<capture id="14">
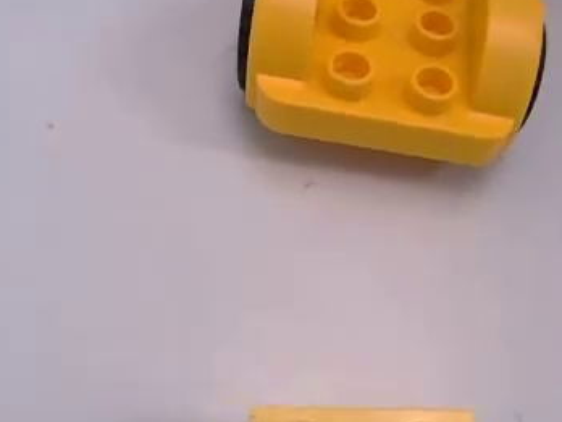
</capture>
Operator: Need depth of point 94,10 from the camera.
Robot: I'd estimate 15.8 cm.
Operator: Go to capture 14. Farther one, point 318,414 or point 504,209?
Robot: That's point 504,209.
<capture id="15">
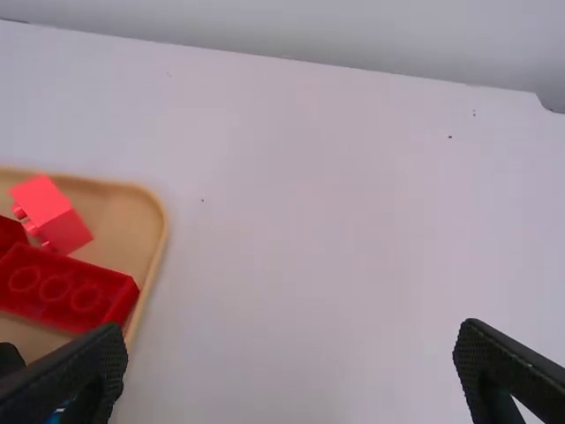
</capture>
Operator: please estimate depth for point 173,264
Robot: 20.6 cm.
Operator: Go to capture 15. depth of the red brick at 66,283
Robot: Somewhere near 16.6 cm.
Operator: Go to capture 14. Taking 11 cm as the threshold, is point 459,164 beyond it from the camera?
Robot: Yes
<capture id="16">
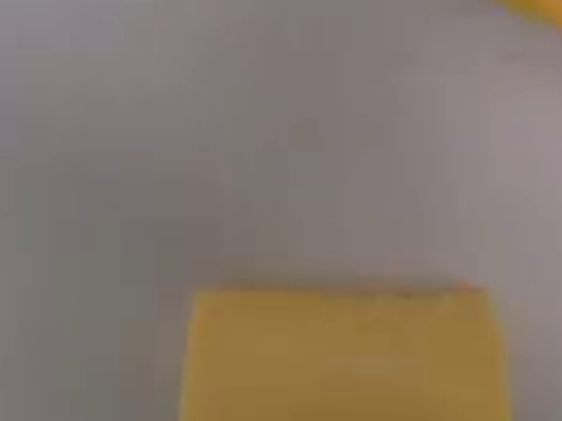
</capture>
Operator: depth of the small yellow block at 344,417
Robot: Somewhere near 7.6 cm.
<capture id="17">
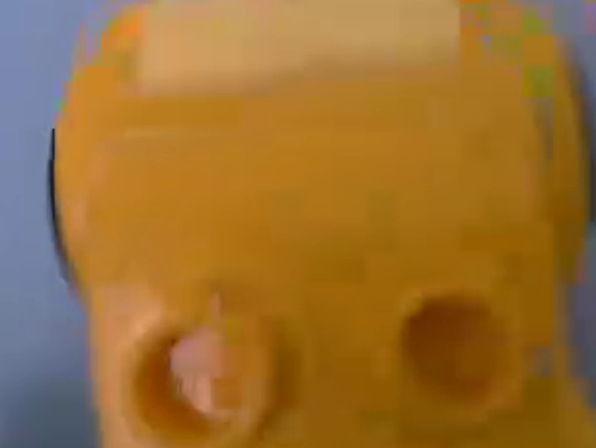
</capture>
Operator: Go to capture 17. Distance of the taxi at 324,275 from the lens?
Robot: About 6.4 cm from the camera.
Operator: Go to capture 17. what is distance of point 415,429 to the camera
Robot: I'd estimate 6.3 cm.
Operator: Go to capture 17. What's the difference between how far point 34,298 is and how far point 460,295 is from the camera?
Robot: It's 5.4 cm deeper.
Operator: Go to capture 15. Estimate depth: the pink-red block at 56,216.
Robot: The camera is 18.0 cm from the pink-red block at 56,216.
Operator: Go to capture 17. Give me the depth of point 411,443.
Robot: Its depth is about 6.3 cm.
